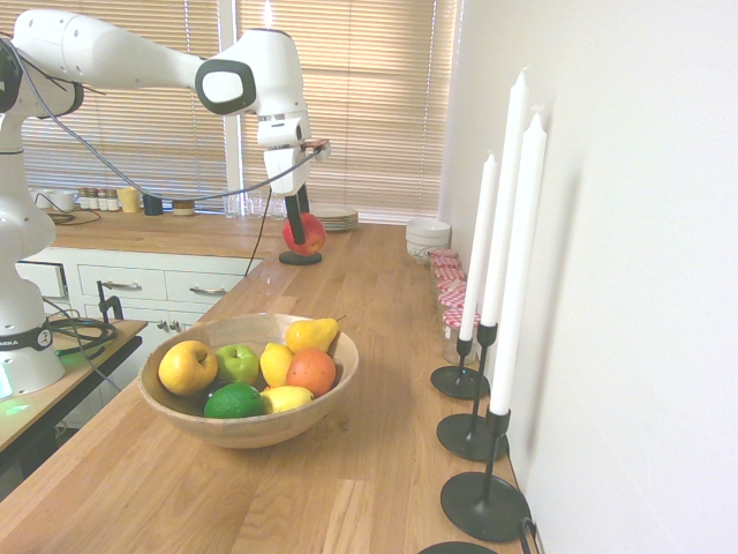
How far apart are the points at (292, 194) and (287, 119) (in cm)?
12.2
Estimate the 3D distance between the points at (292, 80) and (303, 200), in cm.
21.9
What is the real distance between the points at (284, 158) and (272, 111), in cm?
9.0
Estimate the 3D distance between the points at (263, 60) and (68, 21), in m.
0.332
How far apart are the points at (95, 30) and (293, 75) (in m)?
0.331
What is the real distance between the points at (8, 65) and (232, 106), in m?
0.365
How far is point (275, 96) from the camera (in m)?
0.729
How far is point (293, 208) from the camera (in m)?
0.787
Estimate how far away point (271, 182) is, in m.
0.722
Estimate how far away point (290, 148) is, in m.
0.713
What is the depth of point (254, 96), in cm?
73.0
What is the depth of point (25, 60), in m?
0.750
